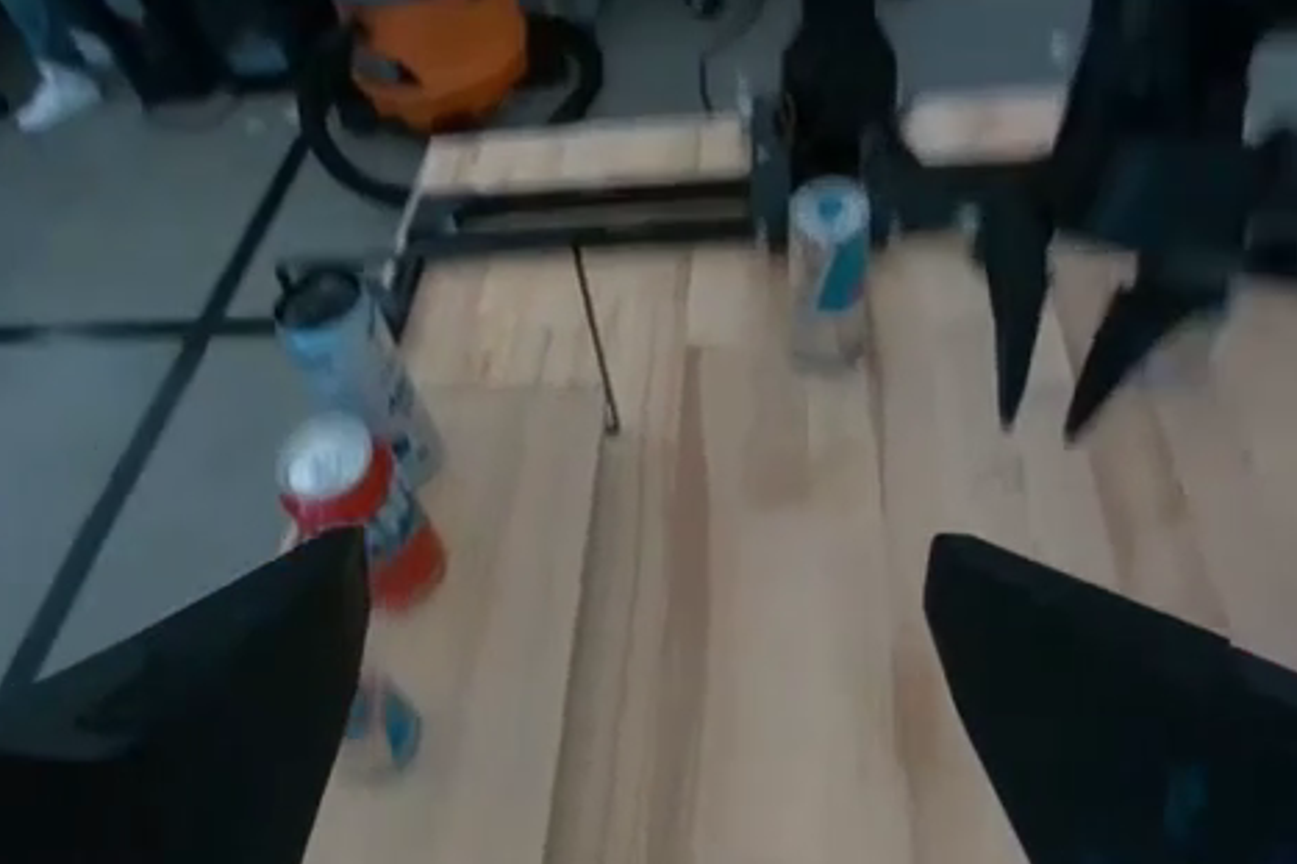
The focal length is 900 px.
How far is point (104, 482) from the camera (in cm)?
192.7
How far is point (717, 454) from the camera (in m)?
0.65
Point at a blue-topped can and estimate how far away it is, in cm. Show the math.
Pixel: (829, 204)
Endpoints: (829, 176), (829, 365)
Apparent size = 365 - 176 = 189 px
Real size ≈ 13.7 cm
Distance = focal length · real size / apparent size = 900 · 13.7 / 189 = 65.2 cm
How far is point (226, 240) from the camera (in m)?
2.41
